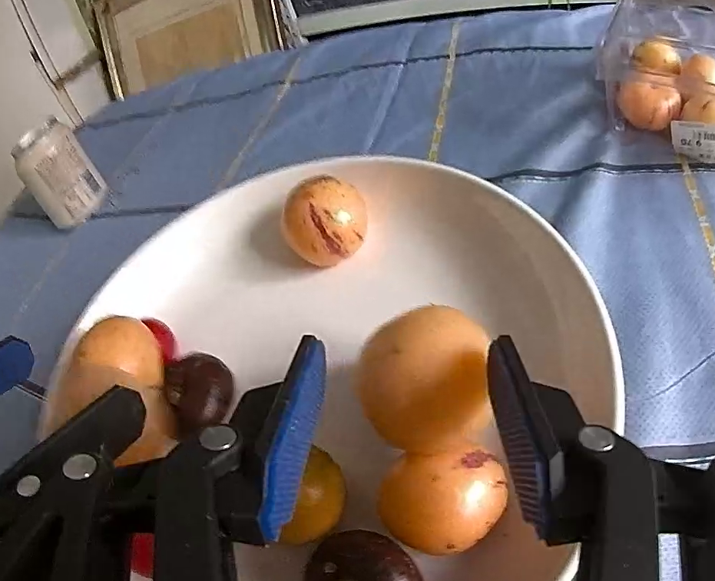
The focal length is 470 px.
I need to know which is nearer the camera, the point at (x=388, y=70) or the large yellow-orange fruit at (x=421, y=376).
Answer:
the large yellow-orange fruit at (x=421, y=376)
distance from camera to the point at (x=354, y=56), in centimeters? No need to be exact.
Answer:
around 40 centimeters
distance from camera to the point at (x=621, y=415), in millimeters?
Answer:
around 124 millimeters
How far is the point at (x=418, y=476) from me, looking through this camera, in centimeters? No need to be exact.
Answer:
around 13 centimeters
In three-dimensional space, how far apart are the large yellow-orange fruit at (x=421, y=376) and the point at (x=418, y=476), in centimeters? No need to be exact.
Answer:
around 3 centimeters
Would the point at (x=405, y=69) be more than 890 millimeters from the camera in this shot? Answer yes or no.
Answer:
no
